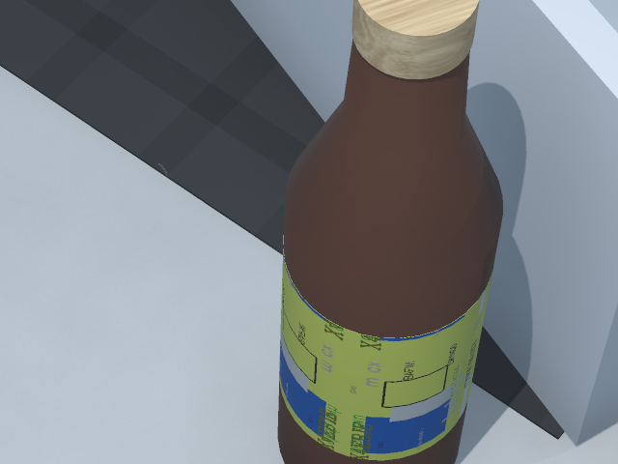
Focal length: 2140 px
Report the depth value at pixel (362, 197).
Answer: 55.4 cm
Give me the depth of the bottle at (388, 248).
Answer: 56.2 cm
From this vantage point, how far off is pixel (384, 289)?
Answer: 57.0 cm
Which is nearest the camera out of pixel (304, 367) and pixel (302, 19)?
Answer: Pixel (304, 367)
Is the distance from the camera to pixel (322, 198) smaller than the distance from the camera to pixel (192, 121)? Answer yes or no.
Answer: Yes
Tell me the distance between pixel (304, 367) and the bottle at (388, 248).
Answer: 7.7 cm
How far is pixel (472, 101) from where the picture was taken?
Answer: 64.9 cm
